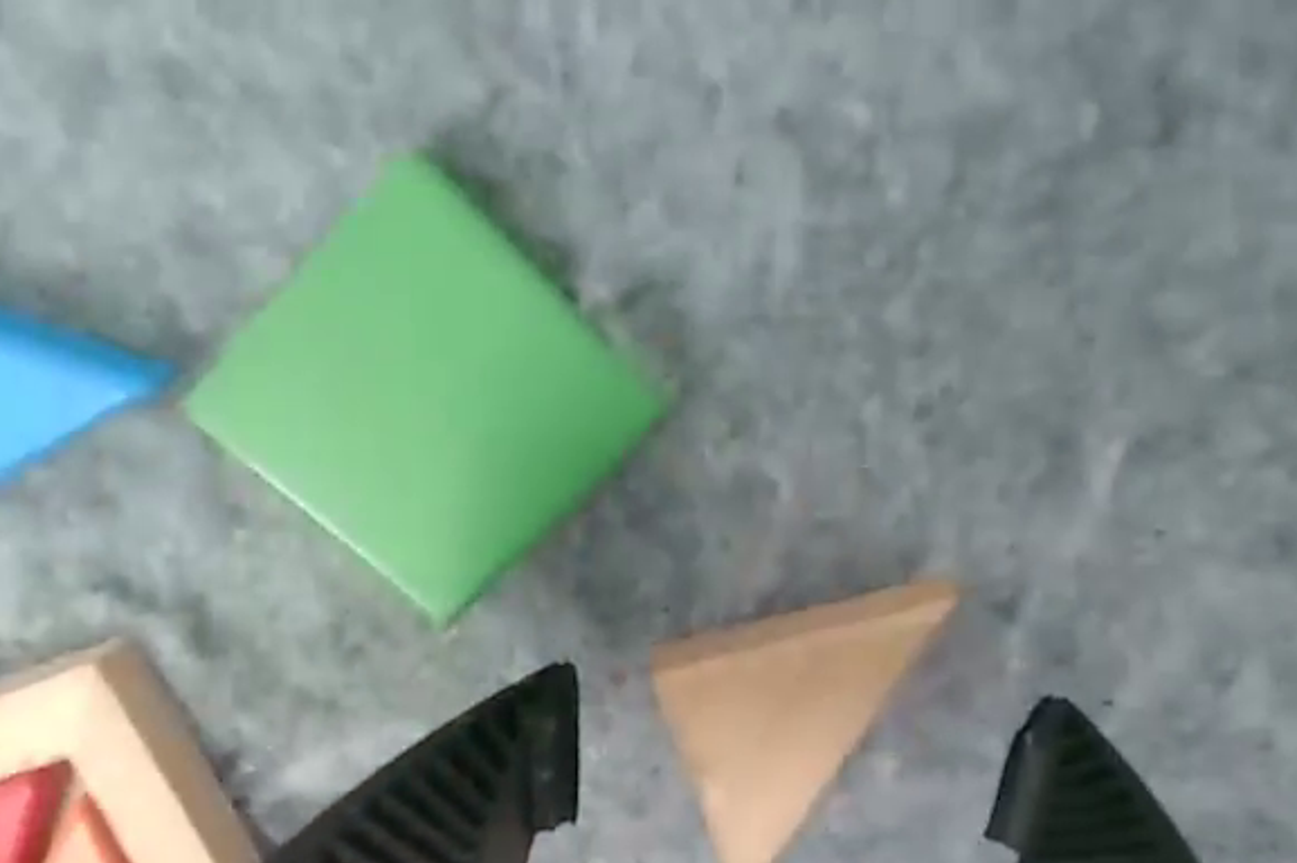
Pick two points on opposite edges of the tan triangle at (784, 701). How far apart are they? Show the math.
True span ≈ 2.4 cm
Endpoints: (690, 636), (852, 748)
Span in the image = sqrt((852 - 690)^2 + (748 - 636)^2) = 197 px
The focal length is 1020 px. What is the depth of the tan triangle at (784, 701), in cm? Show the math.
Distance = focal length * true span / span in the image = 1020 * 2.4 / 197 = 12.4 cm
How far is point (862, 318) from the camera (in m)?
0.11
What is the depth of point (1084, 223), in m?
0.11
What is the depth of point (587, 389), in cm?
11.1
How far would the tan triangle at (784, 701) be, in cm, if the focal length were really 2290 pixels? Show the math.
Distance = focal length * true span / span in the image = 2290 * 2.4 / 197 = 27.9 cm
